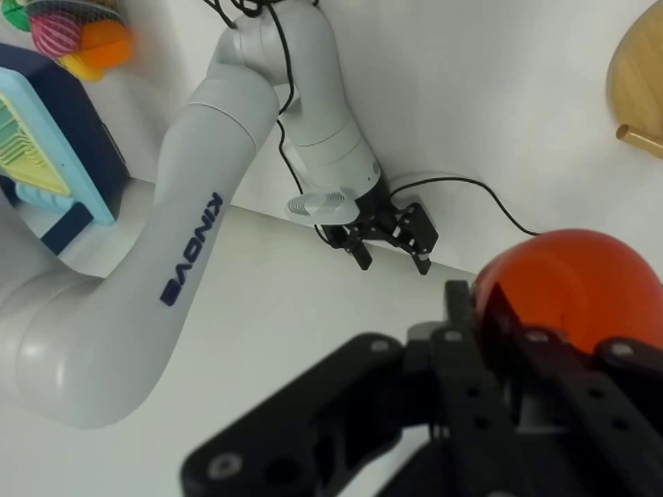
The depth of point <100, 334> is 32 centimeters.
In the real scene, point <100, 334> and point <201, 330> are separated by 36 centimeters, point to point.
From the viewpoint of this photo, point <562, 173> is 48 centimeters away.
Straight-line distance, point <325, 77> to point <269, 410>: 43 centimeters.
